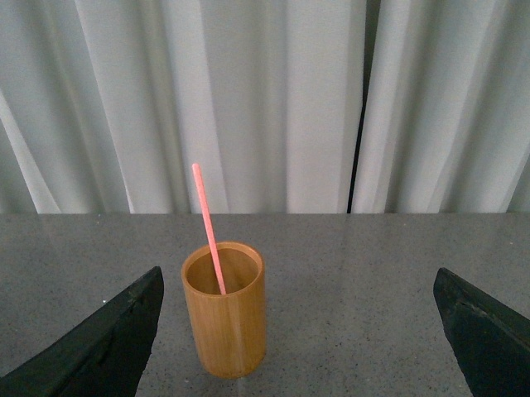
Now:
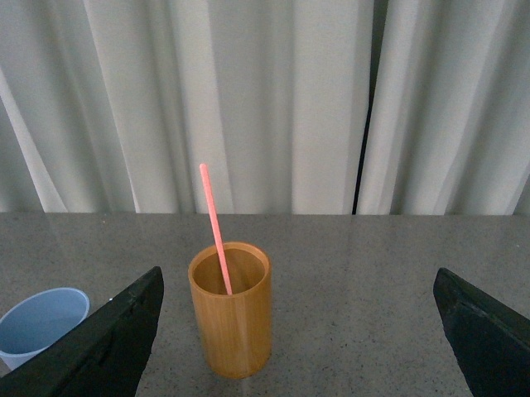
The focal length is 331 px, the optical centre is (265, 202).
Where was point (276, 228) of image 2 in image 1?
[271, 228]
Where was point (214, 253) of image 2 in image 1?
[208, 253]
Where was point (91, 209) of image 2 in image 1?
[85, 210]
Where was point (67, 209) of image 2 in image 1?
[61, 210]
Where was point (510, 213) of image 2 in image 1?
[504, 211]
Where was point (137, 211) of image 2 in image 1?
[132, 211]
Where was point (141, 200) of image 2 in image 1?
[135, 201]
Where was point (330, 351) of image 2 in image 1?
[325, 349]
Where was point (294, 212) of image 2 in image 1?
[289, 211]
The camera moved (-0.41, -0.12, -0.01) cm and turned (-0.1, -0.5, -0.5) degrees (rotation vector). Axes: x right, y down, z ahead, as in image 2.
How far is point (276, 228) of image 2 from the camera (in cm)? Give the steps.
Same point in image 1: (271, 228)
Lens distortion: small
With the camera's turn undone = (271, 228) rotated by (0.1, 0.5, 0.5) degrees = (274, 227)
Parallax in x = 274 - 276 = -2 px, too small to triangulate
Estimated depth: about 59.8 cm
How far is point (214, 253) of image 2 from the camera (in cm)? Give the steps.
Same point in image 1: (208, 253)
Lens distortion: small
With the camera's turn undone = (208, 253) rotated by (0.1, 0.5, 0.5) degrees = (211, 252)
Parallax in x = 211 - 214 = -3 px, too small to triangulate
Estimated depth: about 34.8 cm
